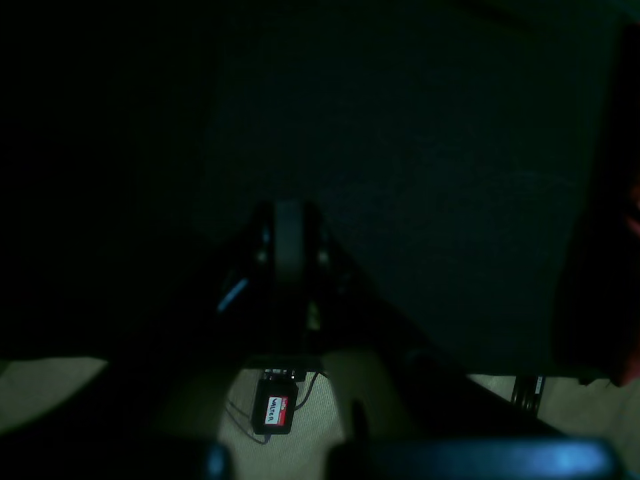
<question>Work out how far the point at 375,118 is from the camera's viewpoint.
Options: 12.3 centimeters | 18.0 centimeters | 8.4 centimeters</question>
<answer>18.0 centimeters</answer>
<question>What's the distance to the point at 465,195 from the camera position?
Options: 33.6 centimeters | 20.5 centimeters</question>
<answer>20.5 centimeters</answer>
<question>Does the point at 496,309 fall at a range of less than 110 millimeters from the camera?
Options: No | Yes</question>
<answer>No</answer>
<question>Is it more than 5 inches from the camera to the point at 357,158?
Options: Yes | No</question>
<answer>Yes</answer>
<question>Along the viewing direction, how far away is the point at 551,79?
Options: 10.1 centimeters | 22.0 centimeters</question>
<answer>22.0 centimeters</answer>
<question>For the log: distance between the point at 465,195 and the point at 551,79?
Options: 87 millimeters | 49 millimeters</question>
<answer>87 millimeters</answer>
